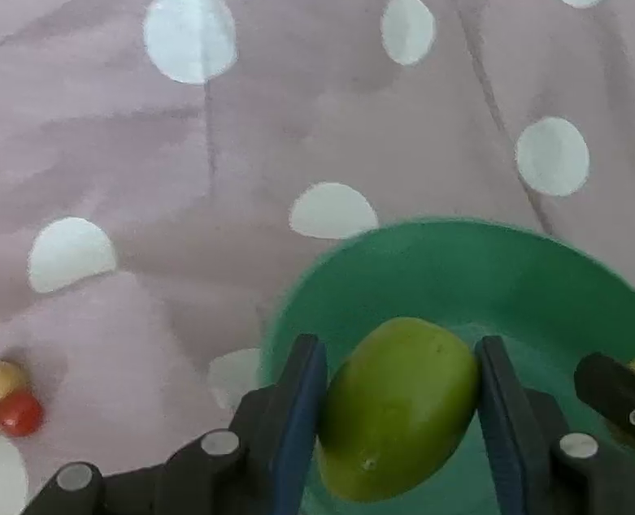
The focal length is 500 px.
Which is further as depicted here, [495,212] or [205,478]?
[495,212]

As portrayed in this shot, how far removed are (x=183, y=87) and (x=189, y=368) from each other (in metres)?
0.190

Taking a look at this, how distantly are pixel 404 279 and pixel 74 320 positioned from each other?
0.206m

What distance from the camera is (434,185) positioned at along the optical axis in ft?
1.344

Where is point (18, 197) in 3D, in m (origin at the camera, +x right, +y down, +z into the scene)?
(-0.214, -0.037, 0.305)

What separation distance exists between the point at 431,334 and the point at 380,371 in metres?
0.015

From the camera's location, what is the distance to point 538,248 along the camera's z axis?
0.269 meters

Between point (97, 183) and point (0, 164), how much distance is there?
76 mm

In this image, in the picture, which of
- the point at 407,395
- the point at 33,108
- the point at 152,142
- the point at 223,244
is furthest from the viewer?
the point at 223,244

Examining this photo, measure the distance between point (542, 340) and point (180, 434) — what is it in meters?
0.220

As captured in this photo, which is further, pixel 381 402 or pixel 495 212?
pixel 495 212

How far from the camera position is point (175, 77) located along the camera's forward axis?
1.044 ft

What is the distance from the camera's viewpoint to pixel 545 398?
90 millimetres

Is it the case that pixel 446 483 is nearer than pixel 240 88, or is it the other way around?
pixel 446 483

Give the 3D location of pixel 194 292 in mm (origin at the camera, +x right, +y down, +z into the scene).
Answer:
(-75, 22, 295)

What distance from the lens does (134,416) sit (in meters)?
0.256

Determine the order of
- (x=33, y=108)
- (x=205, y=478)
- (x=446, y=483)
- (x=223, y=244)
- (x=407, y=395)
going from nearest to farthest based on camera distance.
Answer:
(x=205, y=478), (x=407, y=395), (x=446, y=483), (x=33, y=108), (x=223, y=244)

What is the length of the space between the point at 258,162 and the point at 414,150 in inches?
5.27

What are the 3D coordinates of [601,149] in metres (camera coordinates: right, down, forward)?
(0.245, -0.093, 0.376)

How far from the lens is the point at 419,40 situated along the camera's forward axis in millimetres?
413

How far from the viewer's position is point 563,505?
0.209 feet

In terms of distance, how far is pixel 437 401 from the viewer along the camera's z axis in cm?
9.9

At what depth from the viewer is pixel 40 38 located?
25.8 cm
